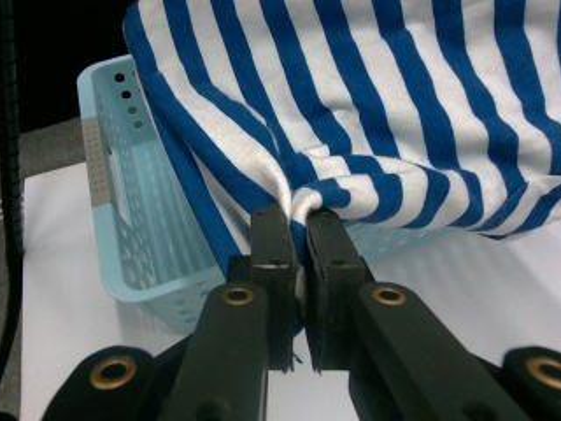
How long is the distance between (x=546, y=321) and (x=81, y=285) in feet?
1.02

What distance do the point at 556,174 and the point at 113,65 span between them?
0.975 feet

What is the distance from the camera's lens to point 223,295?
0.236ft

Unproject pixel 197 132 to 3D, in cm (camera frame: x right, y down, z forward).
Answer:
(-2.8, -2.6, 12.5)

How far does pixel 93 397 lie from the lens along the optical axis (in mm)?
50

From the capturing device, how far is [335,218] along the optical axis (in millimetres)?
102

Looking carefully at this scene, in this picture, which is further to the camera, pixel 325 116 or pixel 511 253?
pixel 511 253

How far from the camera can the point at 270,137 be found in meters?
0.13

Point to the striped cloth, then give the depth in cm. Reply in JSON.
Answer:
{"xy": [414, 106], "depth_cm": 14.2}

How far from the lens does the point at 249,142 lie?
0.400 feet

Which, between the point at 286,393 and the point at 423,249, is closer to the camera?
the point at 286,393

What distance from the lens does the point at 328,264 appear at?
0.262 ft

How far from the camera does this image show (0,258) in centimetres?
106.1

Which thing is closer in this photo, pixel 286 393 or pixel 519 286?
pixel 286 393

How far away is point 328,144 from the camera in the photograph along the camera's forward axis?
0.467 ft

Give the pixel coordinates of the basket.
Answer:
[142, 237]

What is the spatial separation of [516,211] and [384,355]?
12.7cm

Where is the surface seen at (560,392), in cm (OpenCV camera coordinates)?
(3.7, 2.4, 5.2)

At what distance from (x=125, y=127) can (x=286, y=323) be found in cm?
30.4
